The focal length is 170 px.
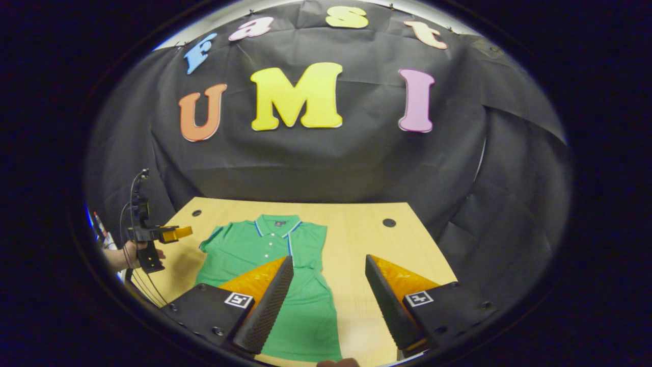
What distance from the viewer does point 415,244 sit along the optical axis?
45.5 centimetres

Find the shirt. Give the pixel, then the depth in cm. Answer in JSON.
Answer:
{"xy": [255, 246], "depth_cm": 45.2}

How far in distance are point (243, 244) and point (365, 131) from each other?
23.99 inches

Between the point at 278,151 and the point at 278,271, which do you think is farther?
the point at 278,151

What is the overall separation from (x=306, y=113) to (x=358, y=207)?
475 millimetres

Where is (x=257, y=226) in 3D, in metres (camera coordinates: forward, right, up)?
(0.541, -0.249, -0.156)

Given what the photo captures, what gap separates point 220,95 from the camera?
46.6cm

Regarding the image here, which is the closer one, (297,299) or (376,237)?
(297,299)

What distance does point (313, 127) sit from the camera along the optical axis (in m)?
0.550

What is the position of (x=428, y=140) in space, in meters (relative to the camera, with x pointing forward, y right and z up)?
(0.536, 0.407, 0.218)

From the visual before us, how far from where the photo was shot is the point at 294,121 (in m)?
0.541

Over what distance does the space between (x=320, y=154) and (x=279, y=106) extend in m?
0.262

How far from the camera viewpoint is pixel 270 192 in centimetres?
69.1

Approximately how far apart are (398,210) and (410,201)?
0.344 feet

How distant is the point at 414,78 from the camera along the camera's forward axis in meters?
0.417

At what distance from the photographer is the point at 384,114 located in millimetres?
508

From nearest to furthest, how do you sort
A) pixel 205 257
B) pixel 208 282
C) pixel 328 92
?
pixel 208 282
pixel 205 257
pixel 328 92

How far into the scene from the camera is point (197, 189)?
2.216 feet
